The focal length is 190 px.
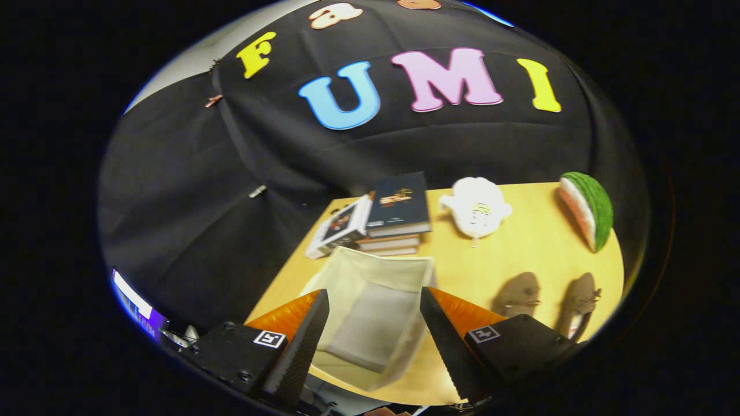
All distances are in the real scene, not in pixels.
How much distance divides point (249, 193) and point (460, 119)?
1.05 m

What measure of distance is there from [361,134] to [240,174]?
0.67 metres

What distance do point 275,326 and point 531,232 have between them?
1.886ft

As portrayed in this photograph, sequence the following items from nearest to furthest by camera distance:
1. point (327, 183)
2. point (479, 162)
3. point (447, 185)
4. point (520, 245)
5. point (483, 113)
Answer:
point (520, 245)
point (483, 113)
point (479, 162)
point (447, 185)
point (327, 183)

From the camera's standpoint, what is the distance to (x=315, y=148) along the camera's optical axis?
30.39 inches

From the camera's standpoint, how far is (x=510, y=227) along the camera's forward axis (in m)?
0.44

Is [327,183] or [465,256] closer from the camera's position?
[465,256]

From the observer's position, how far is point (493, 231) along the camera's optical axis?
422mm

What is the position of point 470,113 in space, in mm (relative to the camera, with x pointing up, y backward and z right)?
(431, -536, 352)

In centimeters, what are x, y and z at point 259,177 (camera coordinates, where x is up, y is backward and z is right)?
(23.3, -86.5, -62.0)

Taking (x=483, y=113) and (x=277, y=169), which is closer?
(x=483, y=113)

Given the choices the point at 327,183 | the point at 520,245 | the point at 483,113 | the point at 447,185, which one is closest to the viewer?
the point at 520,245

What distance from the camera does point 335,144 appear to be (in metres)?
0.75

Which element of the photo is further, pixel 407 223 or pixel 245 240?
pixel 245 240

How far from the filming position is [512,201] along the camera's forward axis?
20.01 inches

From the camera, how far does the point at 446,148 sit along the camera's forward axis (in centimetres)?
66.3

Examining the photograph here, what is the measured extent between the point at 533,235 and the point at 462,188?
10.25 inches

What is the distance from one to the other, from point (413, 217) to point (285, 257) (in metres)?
0.83

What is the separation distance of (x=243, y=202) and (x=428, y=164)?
0.91 m

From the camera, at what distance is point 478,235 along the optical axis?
0.43 metres

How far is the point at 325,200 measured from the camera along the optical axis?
3.165ft

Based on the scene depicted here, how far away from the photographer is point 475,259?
407 millimetres

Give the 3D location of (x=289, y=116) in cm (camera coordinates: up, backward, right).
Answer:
(51.5, -68.5, -38.8)
